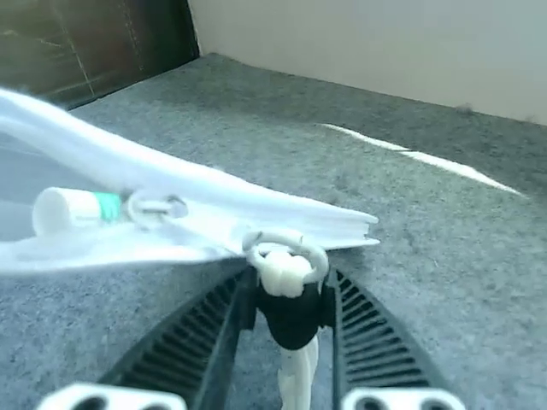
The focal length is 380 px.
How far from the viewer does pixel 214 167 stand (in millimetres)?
374

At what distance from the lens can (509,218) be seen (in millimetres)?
274

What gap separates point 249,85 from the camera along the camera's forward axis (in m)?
0.524

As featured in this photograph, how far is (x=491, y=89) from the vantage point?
378mm

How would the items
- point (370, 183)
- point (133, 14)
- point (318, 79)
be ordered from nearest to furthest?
point (370, 183), point (318, 79), point (133, 14)

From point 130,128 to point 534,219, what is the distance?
421 millimetres

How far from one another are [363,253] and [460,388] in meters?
0.100

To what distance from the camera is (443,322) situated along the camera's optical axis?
0.216m

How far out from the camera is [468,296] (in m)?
0.227

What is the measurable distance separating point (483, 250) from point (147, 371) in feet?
0.769

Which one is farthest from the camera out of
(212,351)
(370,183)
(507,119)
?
(507,119)

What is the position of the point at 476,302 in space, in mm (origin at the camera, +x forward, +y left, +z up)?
(223, -112, -56)

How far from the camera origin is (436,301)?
227 millimetres

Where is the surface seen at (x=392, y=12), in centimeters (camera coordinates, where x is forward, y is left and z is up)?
(40.0, -11.3, 20.0)

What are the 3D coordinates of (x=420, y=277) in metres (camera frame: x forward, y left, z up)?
(0.242, -0.086, -0.045)

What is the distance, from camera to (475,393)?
184mm

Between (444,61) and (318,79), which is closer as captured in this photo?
(444,61)

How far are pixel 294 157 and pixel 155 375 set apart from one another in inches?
11.94

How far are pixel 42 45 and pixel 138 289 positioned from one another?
440 mm

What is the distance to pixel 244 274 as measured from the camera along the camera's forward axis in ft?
0.417

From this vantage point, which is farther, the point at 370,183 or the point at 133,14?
the point at 133,14

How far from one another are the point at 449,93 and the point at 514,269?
23.2 cm
